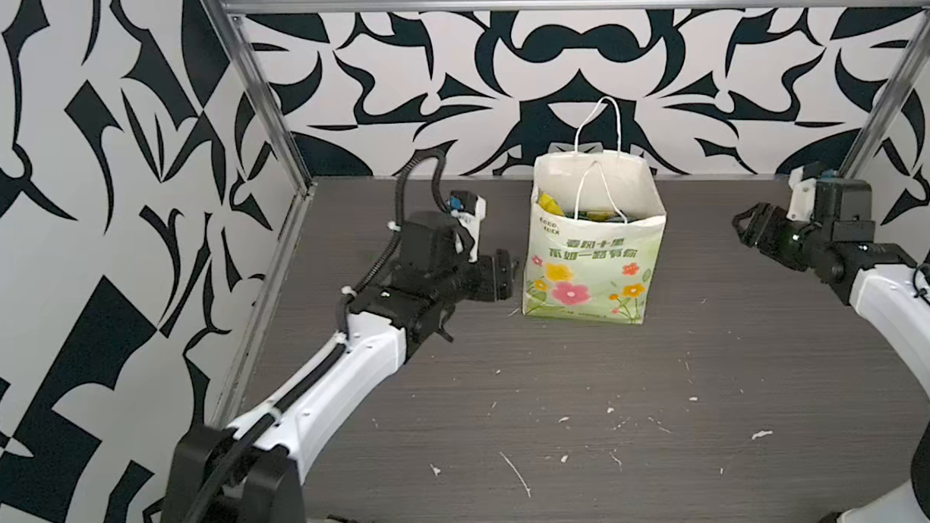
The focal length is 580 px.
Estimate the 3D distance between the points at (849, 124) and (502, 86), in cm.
70.7
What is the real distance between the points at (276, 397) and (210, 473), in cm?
7.6
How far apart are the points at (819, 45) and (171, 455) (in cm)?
111.5
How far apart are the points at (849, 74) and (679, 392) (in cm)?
68.7
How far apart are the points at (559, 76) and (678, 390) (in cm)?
60.8
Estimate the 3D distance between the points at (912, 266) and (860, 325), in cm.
8.4
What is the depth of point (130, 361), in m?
0.775
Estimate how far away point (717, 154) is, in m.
1.237
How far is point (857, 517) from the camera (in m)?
0.638
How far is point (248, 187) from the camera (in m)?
1.077
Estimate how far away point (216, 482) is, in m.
0.475
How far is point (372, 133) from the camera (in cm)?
119.6
